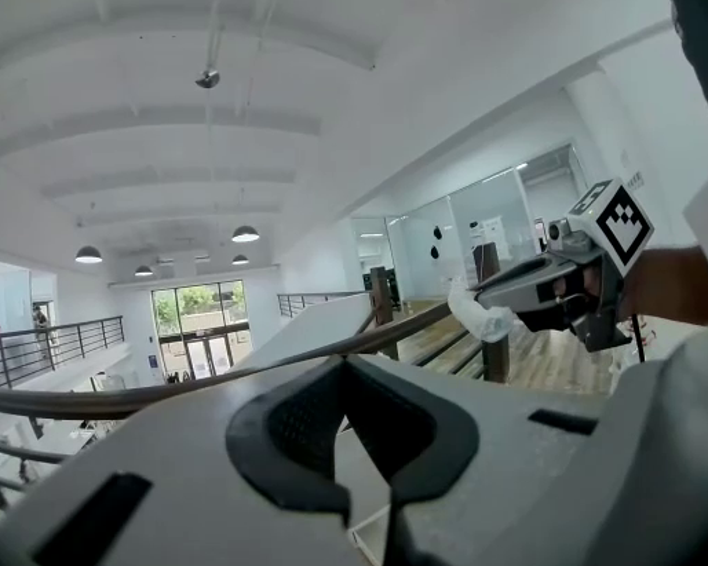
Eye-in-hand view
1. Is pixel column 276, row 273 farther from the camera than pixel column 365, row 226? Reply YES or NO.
YES
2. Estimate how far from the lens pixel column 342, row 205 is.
9.6 feet
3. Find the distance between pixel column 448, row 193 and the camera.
11.8 feet
